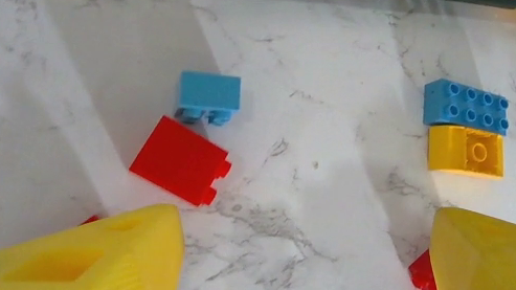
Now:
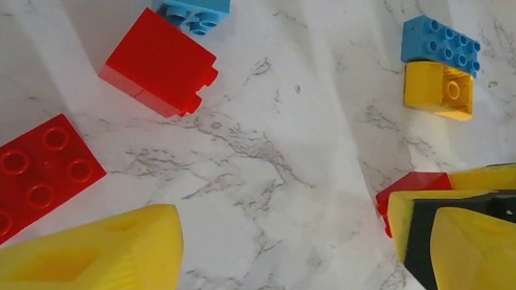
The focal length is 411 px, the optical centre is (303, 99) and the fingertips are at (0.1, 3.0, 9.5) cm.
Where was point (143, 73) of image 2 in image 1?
[164, 172]
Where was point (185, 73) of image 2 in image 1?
[201, 168]
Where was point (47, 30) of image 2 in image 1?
[86, 137]
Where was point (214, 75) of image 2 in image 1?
[227, 167]
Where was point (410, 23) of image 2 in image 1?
[430, 86]
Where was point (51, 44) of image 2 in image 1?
[89, 149]
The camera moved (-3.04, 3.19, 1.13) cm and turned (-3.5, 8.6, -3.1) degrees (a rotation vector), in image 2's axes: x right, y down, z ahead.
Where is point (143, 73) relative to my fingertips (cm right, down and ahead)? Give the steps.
Match in image 1: (164, 172)
Lens distortion: small
Without the rotation = (164, 172) rotated by (3.5, -8.6, 3.1) degrees = (89, 141)
Parallax in y = 141 - 73 = 68 px
Pixels from centre = 141 - 99 = 42 px
Depth = (focal length * move down - pixels from centre * move ahead) / parallax = (411 * 3.19 - 42 * 1.13) / 68 = (1311.09 - 47.46) / 68 = 1263.63 / 68 = 18.6 cm
Right of the camera = (x - centre x) * depth / focal length = (143 - 303) * 18.6 / 411 = -7.2 cm
Down from the camera = (y - centre y) * depth / focal length = (73 - 99) * 18.6 / 411 = -1.2 cm
From the fingertips = (right, down, depth) - fingertips = (-7.2, -1.2, 18.6) - (0.1, 3.0, 9.5) = (-7.3, -4.2, 9.1) cm
Between the fingers? no
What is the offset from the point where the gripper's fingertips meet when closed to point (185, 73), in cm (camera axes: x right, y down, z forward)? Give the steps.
Match in image 1: (201, 168)
Lens distortion: small
Without the rotation = (201, 168) rotated by (3.5, -8.6, 3.1) degrees = (130, 138)
Parallax in y = 138 - 73 = 65 px
Pixels from centre = 138 - 99 = 39 px
Depth = (focal length * move down - pixels from centre * move ahead) / parallax = (411 * 3.19 - 39 * 1.13) / 65 = (1311.09 - 44.07) / 65 = 1267.02 / 65 = 19.5 cm
Right of the camera = (x - centre x) * depth / focal length = (185 - 303) * 19.5 / 411 = -5.6 cm
Down from the camera = (y - centre y) * depth / focal length = (73 - 99) * 19.5 / 411 = -1.2 cm
From the fingertips = (right, down, depth) - fingertips = (-5.6, -1.2, 19.5) - (0.1, 3.0, 9.5) = (-5.7, -4.2, 10.0) cm
Between the fingers? no
